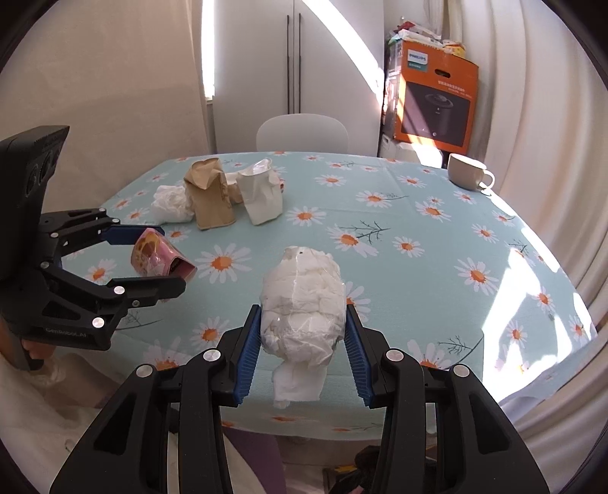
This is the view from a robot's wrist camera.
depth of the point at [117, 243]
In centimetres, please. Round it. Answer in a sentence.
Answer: Relative to the camera, the point at [117, 243] sits at a depth of 16 centimetres.
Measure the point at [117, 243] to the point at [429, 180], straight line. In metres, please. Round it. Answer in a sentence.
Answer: Taking depth into account, the point at [117, 243] and the point at [429, 180] are 0.58 metres apart.
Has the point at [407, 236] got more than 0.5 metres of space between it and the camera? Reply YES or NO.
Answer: NO
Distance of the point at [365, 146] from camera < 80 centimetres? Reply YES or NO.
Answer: NO
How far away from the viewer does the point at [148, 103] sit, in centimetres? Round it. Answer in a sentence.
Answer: The point at [148, 103] has a depth from the camera of 48 centimetres.
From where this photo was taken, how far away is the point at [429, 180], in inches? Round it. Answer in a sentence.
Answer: The z-distance from the camera to the point at [429, 180] is 18 inches.
